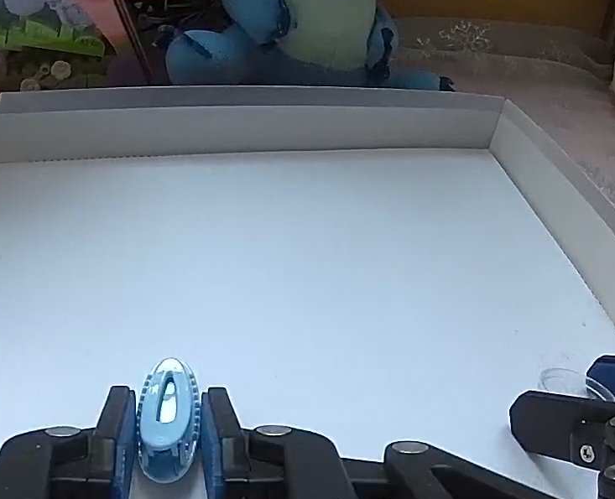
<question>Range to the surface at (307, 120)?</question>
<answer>Approximately 11.4 inches</answer>
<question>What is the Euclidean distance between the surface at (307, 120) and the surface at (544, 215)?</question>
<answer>Approximately 4.8 inches</answer>
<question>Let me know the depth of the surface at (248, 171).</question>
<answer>Approximately 10.9 inches</answer>
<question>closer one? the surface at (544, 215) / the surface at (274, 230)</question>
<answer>The surface at (274, 230)</answer>
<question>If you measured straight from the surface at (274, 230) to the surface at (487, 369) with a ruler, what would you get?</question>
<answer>Approximately 3.9 inches</answer>
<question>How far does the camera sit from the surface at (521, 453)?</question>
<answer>Approximately 7.2 inches</answer>
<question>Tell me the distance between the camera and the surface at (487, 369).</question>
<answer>Approximately 8.2 inches</answer>
